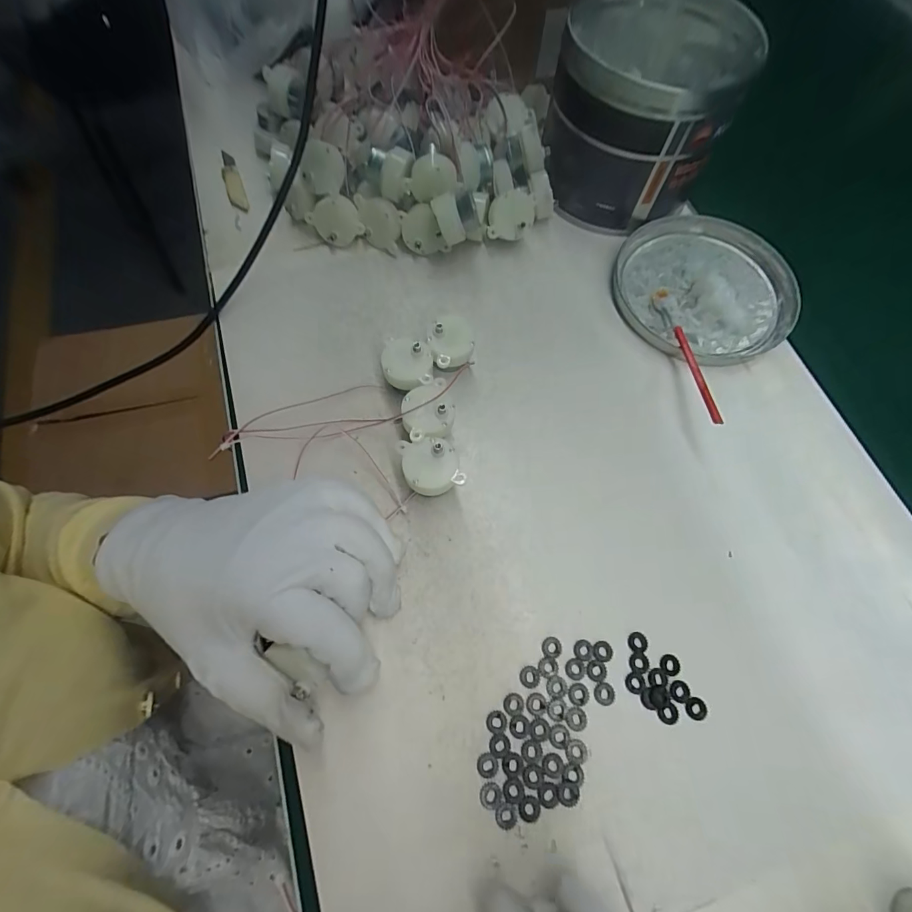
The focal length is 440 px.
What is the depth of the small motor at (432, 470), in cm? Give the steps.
Endpoints: (403, 475), (465, 475)
True span ≈ 3.6 cm
Span in pixels = 465 − 403 = 62 px
Distance = focal length × true span ÷ span in pixels = 440 × 3.6 ÷ 62 = 25.5 cm
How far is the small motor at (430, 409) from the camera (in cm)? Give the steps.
Endpoints: (432, 378), (432, 437)
True span ≈ 3.6 cm
Span in pixels = 437 − 378 = 59 px
Distance = focal length × true span ÷ span in pixels = 440 × 3.6 ÷ 59 = 26.8 cm
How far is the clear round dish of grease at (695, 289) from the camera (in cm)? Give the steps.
Endpoints: (612, 290), (800, 290)
True span ≈ 14.0 cm
Span in pixels = 800 − 612 = 188 px
Distance = focal length × true span ÷ span in pixels = 440 × 14.0 ÷ 188 = 32.8 cm
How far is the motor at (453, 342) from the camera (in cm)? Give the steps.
Endpoints: (450, 314), (450, 370)
True span ≈ 3.6 cm
Span in pixels = 370 − 314 = 56 px
Distance = focal length × true span ÷ span in pixels = 440 × 3.6 ÷ 56 = 28.3 cm
